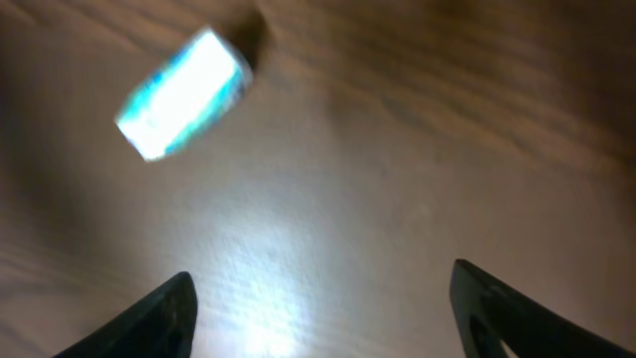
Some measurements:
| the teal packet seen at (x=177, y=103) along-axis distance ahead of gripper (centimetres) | 9.8 |
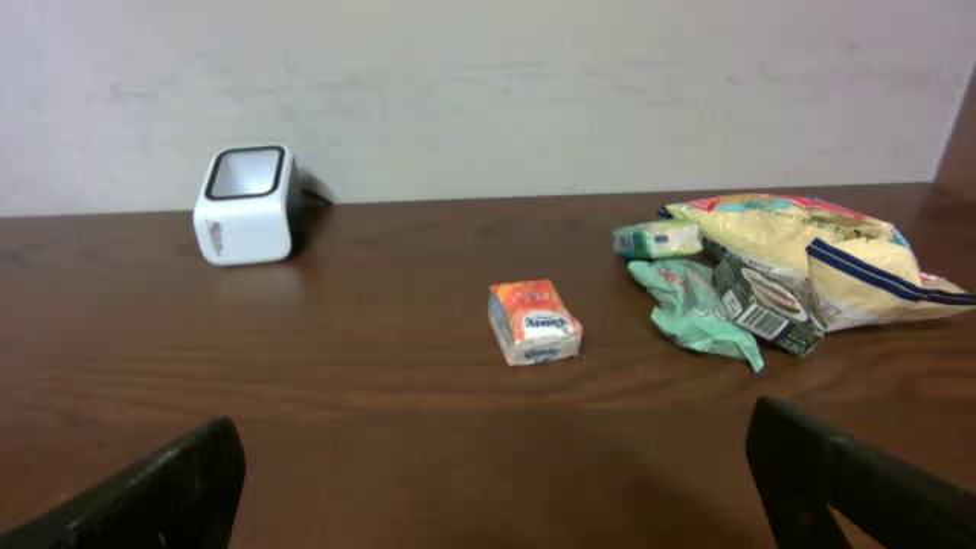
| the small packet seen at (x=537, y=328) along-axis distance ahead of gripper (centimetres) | 23.2 |
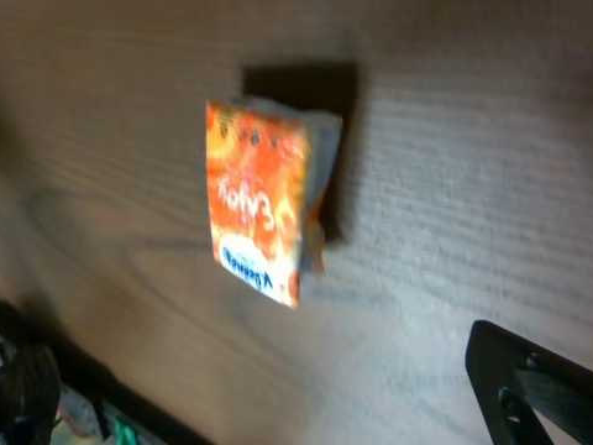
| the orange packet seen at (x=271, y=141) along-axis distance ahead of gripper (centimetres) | 6.0 |
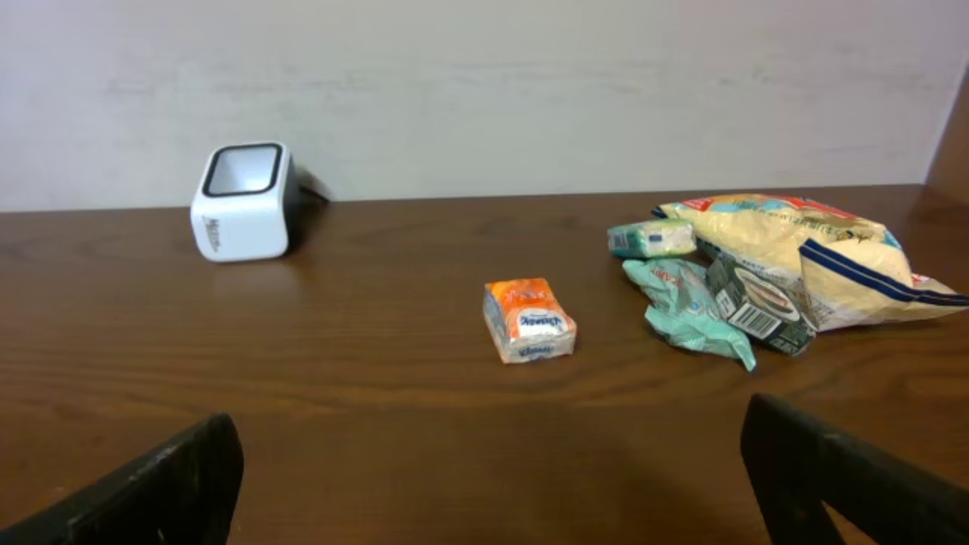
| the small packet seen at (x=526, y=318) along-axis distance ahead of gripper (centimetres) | 23.8 |
